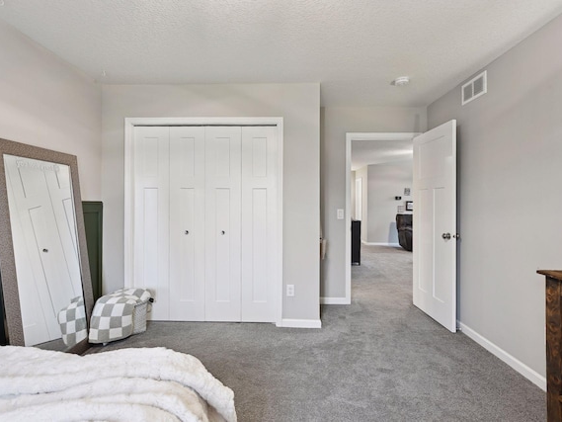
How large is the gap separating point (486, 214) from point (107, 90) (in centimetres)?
375

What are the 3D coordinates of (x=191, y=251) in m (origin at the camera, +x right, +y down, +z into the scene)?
(-0.92, 0.41, 2.88)

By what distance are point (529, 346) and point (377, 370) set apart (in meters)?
1.06

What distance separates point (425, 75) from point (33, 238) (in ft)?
11.4

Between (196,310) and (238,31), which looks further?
(196,310)

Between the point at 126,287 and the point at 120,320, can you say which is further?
the point at 126,287

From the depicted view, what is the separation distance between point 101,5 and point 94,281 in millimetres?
2311

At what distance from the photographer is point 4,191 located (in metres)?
1.79

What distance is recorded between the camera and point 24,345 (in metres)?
1.81

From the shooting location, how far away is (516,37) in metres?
2.04

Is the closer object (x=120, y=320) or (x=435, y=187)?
(x=120, y=320)

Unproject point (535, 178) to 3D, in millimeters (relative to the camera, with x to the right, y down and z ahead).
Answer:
(1737, -223, 1977)

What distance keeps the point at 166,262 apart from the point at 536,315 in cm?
306

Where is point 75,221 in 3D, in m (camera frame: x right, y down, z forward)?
(-1.76, 0.09, 2.38)

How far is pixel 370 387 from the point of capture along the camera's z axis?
1.88 metres

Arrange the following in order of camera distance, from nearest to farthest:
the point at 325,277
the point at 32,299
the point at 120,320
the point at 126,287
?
the point at 32,299
the point at 120,320
the point at 126,287
the point at 325,277

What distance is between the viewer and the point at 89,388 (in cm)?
86

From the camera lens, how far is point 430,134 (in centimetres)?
306

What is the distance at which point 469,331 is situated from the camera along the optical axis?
104 inches

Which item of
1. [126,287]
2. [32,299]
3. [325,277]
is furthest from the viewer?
[325,277]

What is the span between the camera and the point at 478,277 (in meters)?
2.54

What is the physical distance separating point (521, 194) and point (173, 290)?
10.2ft

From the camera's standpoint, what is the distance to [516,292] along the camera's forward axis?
7.03 feet
